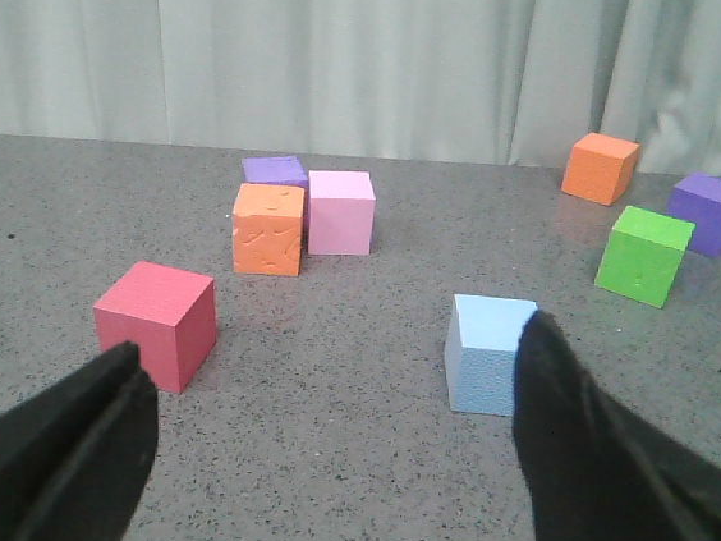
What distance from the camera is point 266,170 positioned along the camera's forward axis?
61.2 cm

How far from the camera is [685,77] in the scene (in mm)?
774

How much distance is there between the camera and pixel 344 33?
0.731 metres

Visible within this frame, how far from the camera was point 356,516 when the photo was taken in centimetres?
36.8

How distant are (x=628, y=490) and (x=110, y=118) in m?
0.817

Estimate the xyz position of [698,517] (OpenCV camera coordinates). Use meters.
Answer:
(0.037, 0.027, 0.070)

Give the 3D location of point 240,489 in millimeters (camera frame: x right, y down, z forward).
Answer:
(-71, 130, 378)

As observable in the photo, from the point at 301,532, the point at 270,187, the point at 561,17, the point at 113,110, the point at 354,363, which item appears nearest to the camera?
the point at 301,532

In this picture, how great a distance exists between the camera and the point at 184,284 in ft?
1.453

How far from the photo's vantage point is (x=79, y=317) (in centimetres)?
50.0

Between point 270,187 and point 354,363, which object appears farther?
point 270,187

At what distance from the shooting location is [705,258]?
652 mm

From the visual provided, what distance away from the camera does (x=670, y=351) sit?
519mm

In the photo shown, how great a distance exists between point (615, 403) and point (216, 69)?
0.742 m

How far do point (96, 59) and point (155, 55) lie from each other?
7.2 cm

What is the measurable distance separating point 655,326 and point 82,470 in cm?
54.6

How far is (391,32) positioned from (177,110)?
283 millimetres

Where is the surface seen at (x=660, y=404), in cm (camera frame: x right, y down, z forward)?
(21.7, 9.7, 46.4)

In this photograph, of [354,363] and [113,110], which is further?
[113,110]

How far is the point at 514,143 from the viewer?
0.807 metres

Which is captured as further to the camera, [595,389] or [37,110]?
[37,110]

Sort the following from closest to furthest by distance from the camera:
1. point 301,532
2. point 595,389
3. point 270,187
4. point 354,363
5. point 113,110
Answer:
point 595,389
point 301,532
point 354,363
point 270,187
point 113,110

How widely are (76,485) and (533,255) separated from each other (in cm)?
59.3
